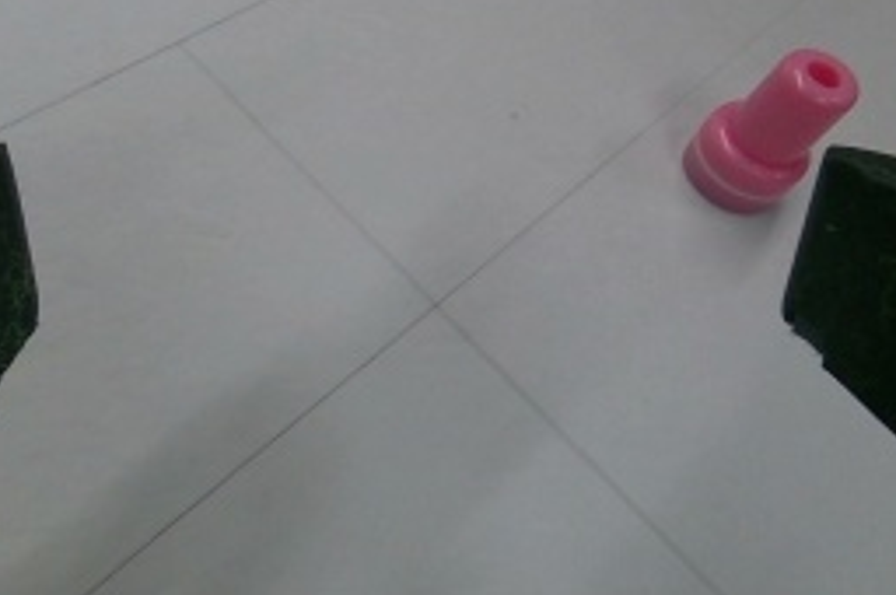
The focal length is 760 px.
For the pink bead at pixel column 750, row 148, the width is 0.8 inches.
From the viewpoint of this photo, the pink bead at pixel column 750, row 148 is 6.9 inches away.
